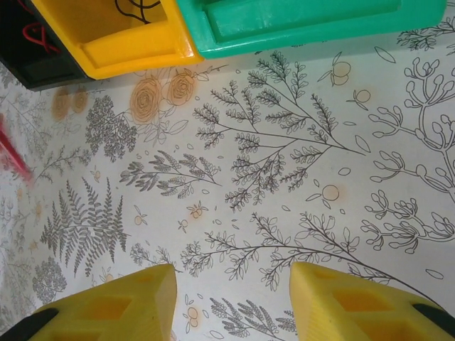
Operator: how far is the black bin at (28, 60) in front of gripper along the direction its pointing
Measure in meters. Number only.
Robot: 0.253
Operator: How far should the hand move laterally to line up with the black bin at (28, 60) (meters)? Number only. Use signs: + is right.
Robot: -0.217
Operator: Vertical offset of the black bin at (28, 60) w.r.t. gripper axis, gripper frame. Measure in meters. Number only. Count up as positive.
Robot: 0.054
